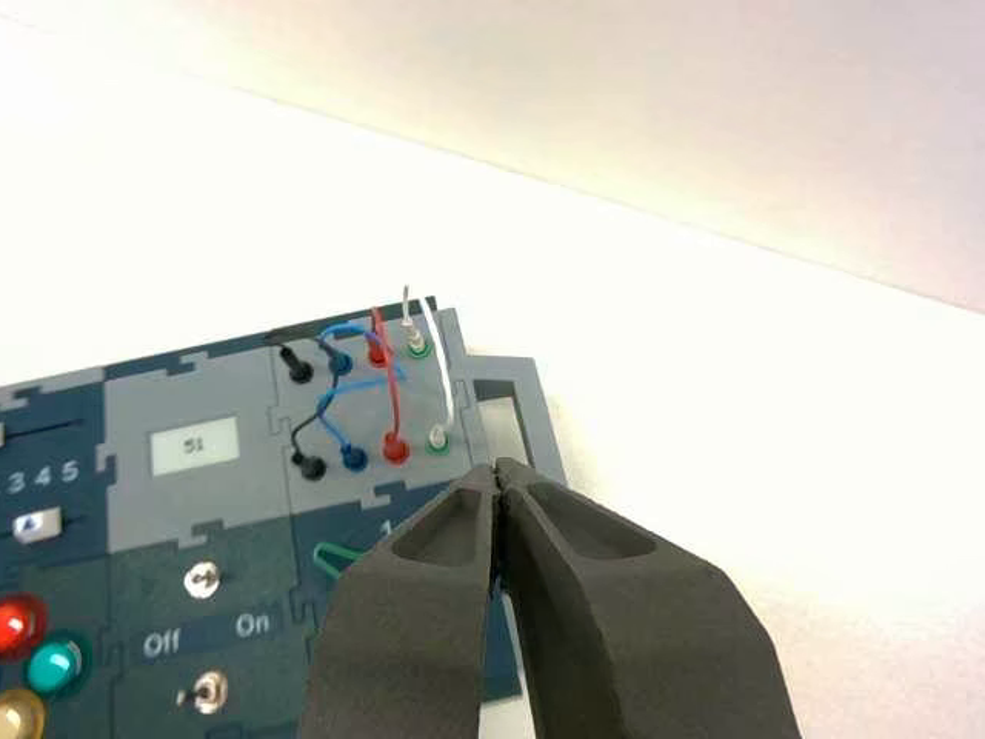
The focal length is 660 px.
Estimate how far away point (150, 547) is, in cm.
34.5
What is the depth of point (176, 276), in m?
0.50
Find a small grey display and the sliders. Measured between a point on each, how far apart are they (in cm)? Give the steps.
Small grey display: at (194, 448), depth ≈ 36.3 cm
Sliders: at (37, 527), depth ≈ 33.8 cm
Difference in the image plane ≈ 8.2 cm
Depth difference = 36.3 − 33.8 = 2.5 cm
Total distance = √(difference in the image plane² + depth difference²) = √(8.2² + 2.5²) = 8.6 cm
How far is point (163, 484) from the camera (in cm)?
35.7
